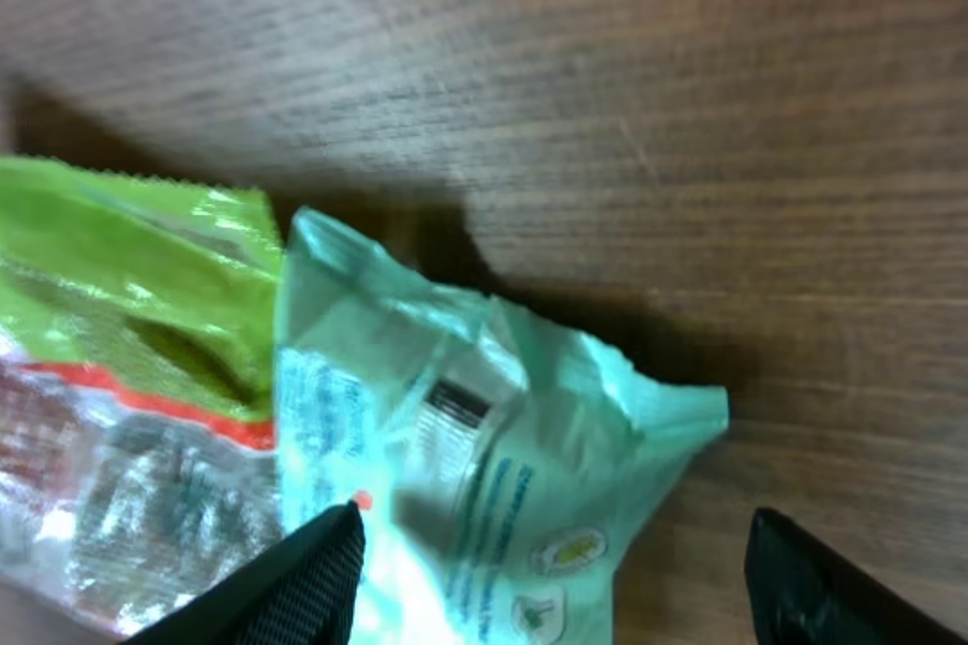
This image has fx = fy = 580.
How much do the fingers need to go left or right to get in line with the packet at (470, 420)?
left 1.2cm
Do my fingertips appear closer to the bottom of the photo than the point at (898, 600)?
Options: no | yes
no
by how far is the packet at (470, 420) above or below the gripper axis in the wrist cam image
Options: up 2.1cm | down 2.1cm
up 2.1cm
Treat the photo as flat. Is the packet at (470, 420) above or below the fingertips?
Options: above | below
above
